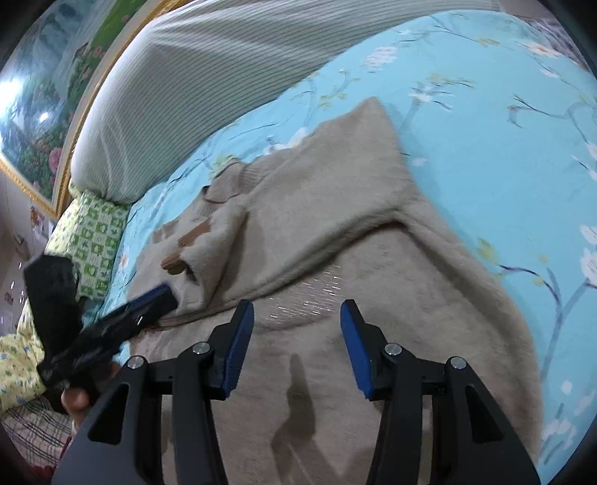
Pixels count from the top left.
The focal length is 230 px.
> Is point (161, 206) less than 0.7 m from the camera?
Yes
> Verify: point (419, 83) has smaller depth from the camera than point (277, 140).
Yes
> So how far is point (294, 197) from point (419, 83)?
About 0.221 m apart.
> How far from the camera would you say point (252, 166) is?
Looks like 0.289 m.
